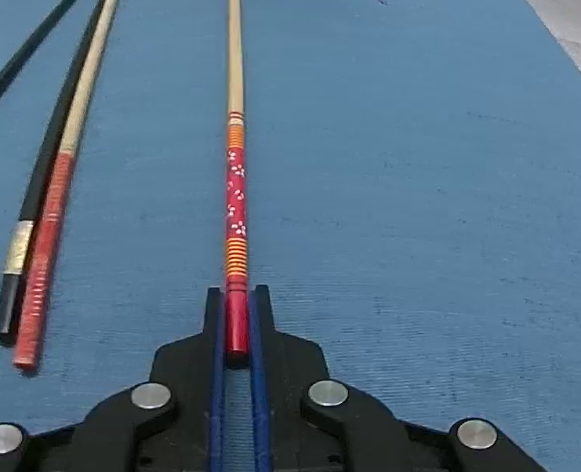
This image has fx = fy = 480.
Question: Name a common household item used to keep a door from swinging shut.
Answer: A doorstop

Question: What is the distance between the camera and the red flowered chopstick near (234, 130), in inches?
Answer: 7

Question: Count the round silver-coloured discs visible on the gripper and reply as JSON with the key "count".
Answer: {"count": 4}

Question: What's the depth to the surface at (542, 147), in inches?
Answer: 7

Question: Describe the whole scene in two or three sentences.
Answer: Several slender sticks that look like chopsticks lie on a blue surface, some pale with red ends and others black. A dark two-fingered gripper reaches in from the bottom edge, with its fingertips on either side of the decorated red end of one stick. Most of the surface to the right is empty.

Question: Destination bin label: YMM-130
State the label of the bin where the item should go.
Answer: YMM-130

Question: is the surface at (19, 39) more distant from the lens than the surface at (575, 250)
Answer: yep

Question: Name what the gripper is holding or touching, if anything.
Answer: The red end of a chopstick

